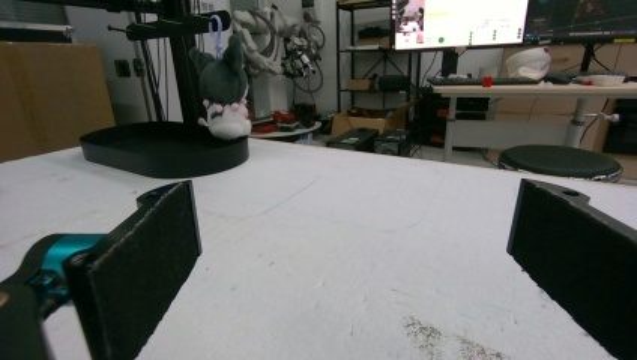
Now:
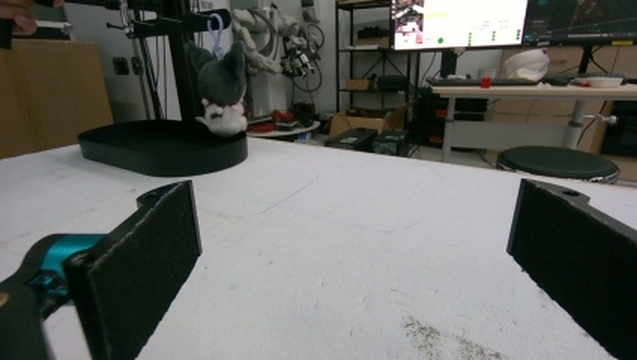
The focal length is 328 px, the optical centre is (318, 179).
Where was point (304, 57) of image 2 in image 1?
[305, 58]
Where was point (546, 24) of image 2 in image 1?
[547, 23]
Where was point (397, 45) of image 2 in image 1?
[397, 45]
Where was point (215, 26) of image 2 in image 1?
[215, 27]
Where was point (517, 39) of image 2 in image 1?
[518, 38]
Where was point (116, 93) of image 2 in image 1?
[118, 95]
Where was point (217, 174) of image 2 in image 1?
[218, 175]
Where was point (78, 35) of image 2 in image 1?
[80, 38]
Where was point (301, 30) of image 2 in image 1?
[301, 31]
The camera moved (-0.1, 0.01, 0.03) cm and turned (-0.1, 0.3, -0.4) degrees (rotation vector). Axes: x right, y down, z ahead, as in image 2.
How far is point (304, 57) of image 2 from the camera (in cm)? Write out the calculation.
Same point in image 1: (305, 58)
Lens distortion: small
Without the rotation = (305, 58) rotated by (0.1, -0.3, 0.4) degrees = (304, 57)
Disparity in x = 304 - 304 = 0 px, too small to triangulate
Depth by eye: about 286.8 cm
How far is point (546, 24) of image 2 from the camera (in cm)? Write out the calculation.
Same point in image 1: (547, 23)
Lens distortion: small
Without the rotation = (547, 23) rotated by (0.1, -0.3, 0.4) degrees = (546, 24)
Disparity in x = 546 - 546 = 0 px, too small to triangulate
Depth by eye: about 145.2 cm
